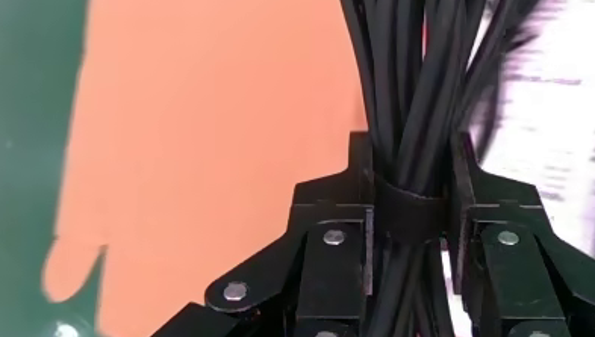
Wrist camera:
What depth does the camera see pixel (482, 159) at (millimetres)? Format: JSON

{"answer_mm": 276}

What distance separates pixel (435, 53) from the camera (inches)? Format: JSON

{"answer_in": 5.4}

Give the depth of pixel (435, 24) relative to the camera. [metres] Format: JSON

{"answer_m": 0.135}

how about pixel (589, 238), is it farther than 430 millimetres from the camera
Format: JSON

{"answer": false}

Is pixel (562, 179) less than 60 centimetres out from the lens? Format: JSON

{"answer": true}

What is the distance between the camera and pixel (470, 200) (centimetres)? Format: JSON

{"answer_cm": 13.2}

